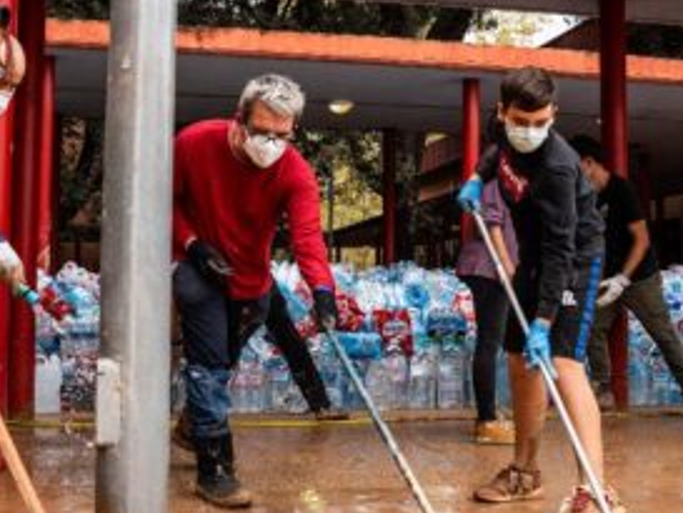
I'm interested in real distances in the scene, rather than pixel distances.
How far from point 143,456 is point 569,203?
76.9 inches

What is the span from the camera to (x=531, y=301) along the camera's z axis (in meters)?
4.34

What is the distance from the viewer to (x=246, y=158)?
4272mm

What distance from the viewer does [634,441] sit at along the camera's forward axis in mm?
6404

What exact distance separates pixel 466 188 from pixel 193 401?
57.3 inches

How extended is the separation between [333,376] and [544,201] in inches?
153

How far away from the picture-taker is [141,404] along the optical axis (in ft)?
9.99

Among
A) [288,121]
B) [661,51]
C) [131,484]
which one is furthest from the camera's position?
[661,51]

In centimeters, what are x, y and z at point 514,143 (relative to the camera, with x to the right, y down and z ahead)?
(67, -44, 414)

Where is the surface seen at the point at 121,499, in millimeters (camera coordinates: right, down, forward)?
(-634, 700, 3012)

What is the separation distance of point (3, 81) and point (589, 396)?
2.39 m

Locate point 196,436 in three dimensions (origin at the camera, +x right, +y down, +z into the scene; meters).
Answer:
(-0.60, 0.74, 4.31)

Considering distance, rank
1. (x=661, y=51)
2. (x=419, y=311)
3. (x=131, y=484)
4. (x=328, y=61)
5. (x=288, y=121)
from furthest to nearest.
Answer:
(x=661, y=51) > (x=328, y=61) > (x=419, y=311) > (x=288, y=121) > (x=131, y=484)

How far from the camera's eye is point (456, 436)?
658 cm

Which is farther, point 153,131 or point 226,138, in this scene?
point 226,138

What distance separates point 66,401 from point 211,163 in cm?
348

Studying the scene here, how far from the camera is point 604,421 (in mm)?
7445

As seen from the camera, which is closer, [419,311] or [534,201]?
[534,201]

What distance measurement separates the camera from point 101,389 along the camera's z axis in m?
3.07

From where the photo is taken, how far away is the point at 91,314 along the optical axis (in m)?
7.51

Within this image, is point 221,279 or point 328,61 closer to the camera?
point 221,279

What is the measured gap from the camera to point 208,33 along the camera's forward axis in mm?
10469

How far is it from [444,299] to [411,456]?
2.59m
